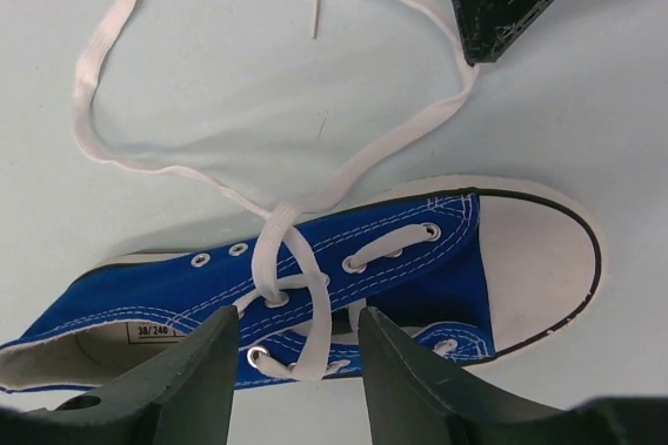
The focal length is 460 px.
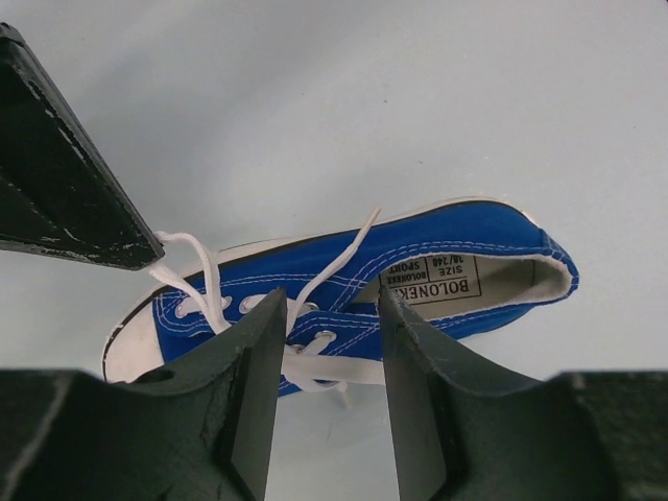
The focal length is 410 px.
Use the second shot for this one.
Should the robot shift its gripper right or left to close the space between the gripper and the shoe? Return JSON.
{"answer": "right"}
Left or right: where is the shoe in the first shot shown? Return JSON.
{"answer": "right"}
